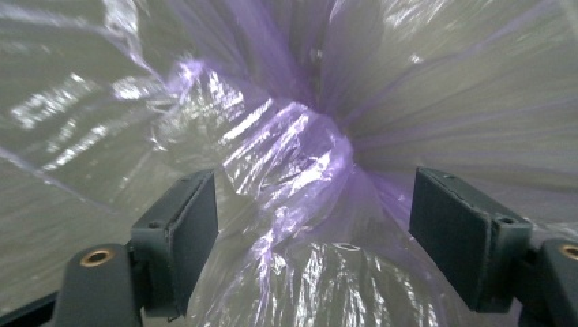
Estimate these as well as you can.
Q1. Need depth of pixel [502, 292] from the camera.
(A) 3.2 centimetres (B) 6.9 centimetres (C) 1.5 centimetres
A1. B

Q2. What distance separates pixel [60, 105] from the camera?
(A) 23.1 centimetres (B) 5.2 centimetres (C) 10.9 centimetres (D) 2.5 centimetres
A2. A

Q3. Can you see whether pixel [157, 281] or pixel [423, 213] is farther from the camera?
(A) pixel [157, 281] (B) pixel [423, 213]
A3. B

